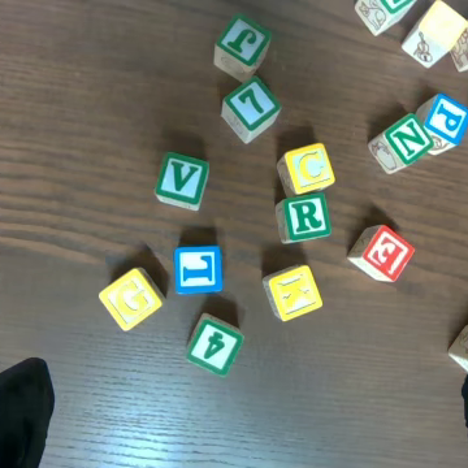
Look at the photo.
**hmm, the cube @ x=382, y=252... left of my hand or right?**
In the photo, the cube @ x=382, y=252 is found to the right of the gripper.

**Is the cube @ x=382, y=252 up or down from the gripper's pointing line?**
In the end effector's frame, pointing straight at the cube @ x=382, y=252 requires the gripper to move down.

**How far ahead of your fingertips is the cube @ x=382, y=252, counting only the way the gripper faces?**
Ignoring sideways offset, the cube @ x=382, y=252 is ahead of the fingertips along the tool axis by 18.8 cm.

